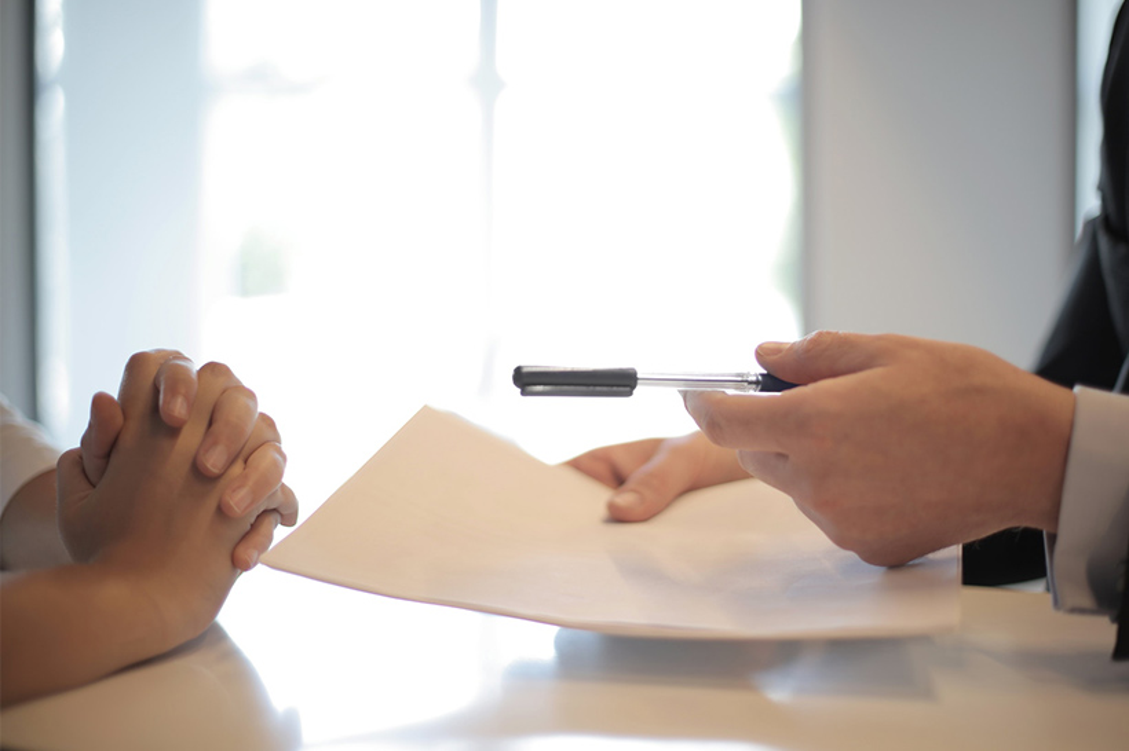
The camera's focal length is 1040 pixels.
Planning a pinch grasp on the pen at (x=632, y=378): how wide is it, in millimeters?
12 mm

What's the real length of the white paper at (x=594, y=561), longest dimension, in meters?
Best guess, 0.277 m.

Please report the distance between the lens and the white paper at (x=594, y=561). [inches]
It's 17.7 in away.

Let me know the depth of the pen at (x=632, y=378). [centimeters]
Roughly 44.0 cm from the viewpoint.

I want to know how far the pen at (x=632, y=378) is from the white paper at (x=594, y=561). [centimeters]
I get 8.1 cm.

